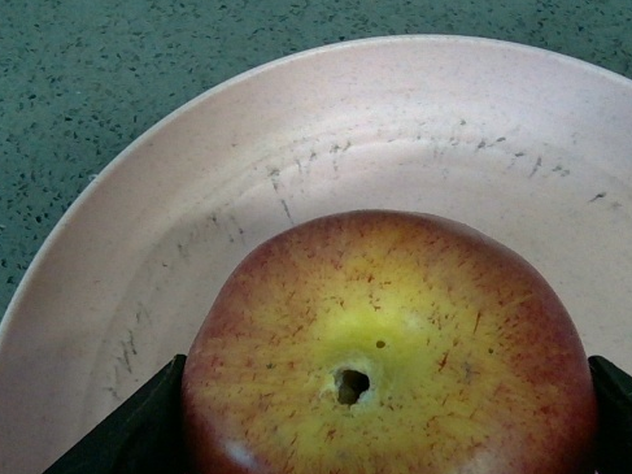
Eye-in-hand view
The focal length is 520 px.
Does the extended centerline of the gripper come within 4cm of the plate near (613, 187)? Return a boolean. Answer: false
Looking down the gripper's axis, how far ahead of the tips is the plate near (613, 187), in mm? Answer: 74mm
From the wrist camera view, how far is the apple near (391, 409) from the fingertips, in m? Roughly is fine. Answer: 0.03m
